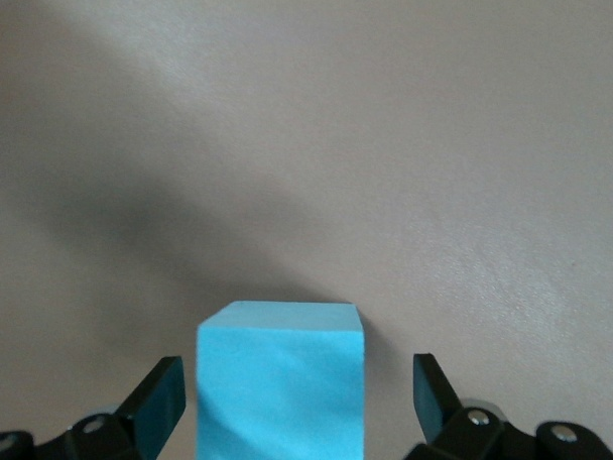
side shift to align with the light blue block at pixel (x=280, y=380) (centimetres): left: 0.5
